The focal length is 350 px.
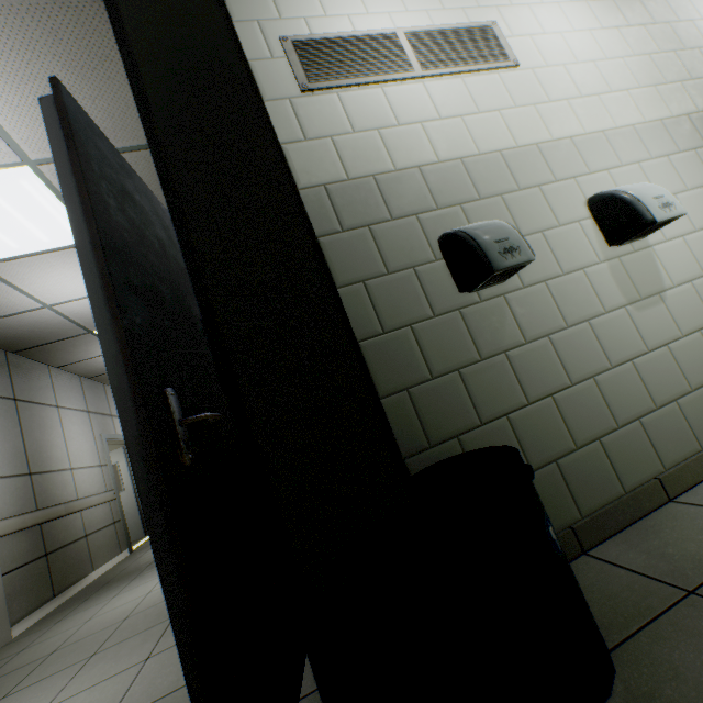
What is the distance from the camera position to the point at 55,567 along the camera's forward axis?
14.3 ft

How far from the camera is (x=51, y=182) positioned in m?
2.71

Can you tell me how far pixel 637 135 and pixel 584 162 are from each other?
498 millimetres

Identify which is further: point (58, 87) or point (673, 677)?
point (58, 87)

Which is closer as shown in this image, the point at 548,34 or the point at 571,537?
the point at 571,537

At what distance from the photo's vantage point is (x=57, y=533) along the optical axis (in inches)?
181

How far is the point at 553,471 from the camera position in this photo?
148cm

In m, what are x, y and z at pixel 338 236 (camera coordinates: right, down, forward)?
(-0.06, -0.51, 1.57)

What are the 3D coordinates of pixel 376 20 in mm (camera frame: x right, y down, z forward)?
(137, -1839, 1952)

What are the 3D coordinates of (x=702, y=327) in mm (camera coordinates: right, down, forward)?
(1832, -123, 1835)

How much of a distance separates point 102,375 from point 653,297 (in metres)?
8.16

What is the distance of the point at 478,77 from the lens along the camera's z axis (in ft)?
6.53

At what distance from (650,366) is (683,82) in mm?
2118

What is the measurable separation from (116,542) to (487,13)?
316 inches

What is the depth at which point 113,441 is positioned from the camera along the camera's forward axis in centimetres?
698

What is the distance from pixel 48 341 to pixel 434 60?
18.7 feet

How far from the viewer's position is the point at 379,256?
1.58 m

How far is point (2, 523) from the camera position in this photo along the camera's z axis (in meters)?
3.74

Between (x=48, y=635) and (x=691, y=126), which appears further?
(x=48, y=635)

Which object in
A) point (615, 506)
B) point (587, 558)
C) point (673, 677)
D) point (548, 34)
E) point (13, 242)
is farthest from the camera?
point (13, 242)

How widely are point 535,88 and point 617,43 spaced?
2.90ft

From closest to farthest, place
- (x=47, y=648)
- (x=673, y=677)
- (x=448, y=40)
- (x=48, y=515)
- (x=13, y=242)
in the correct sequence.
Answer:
(x=673, y=677) < (x=448, y=40) < (x=47, y=648) < (x=13, y=242) < (x=48, y=515)

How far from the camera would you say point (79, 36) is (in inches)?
76.6
